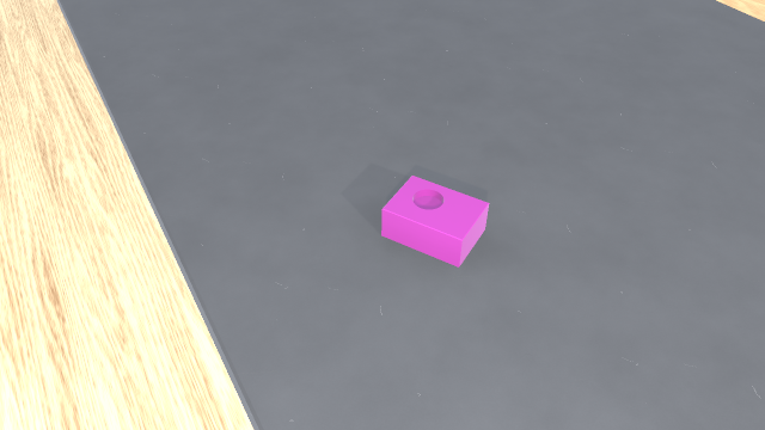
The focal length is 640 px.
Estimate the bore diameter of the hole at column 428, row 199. 2.2 cm.
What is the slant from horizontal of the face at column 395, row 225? 90 deg.
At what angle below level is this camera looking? 42 deg.
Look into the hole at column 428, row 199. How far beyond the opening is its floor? 0.6 cm.
